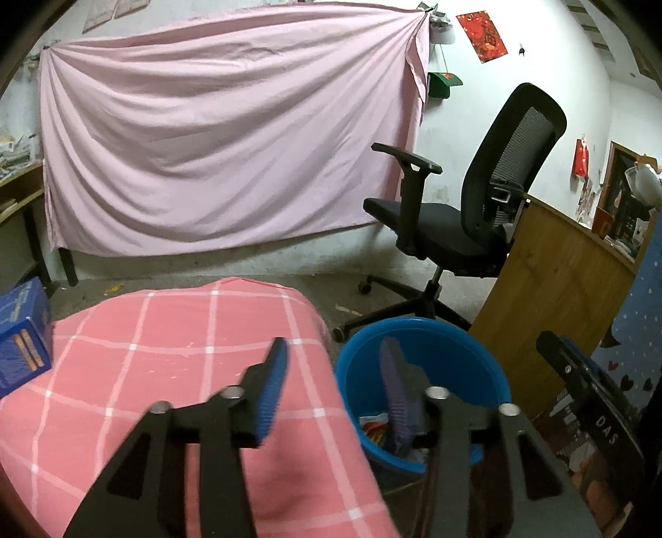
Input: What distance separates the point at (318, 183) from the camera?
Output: 40 in
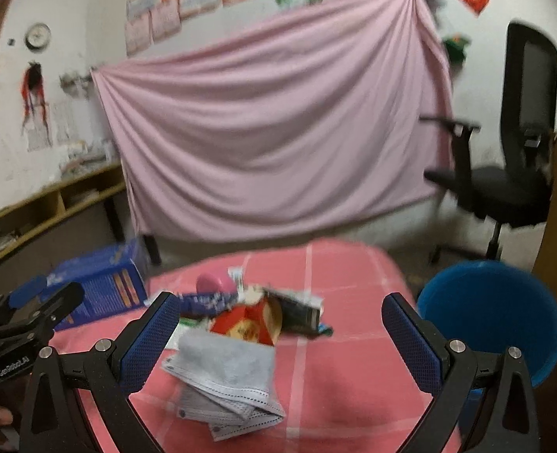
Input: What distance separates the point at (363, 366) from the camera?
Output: 7 in
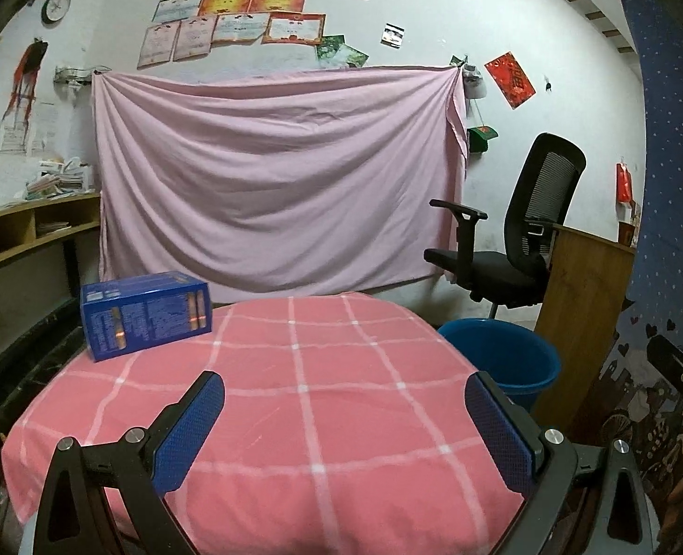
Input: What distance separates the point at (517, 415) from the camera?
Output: 3 in
